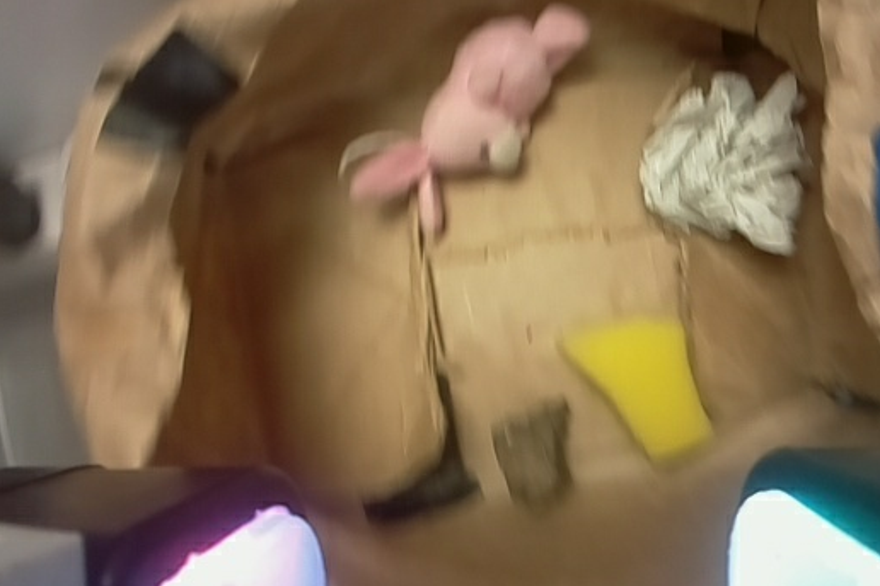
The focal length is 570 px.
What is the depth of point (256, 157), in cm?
24.8
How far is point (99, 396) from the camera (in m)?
0.139
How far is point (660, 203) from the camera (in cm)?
22.6
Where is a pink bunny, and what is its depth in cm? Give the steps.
Location: (476, 121)
Edges: (386, 198), (583, 18)
Apparent size = √((583 - 386)² + (198 - 18)²) = 267 px
Physical size ≈ 10.5 cm
Distance from the camera = focal length × physical size / apparent size = 570 × 10.5 / 267 = 22.4 cm
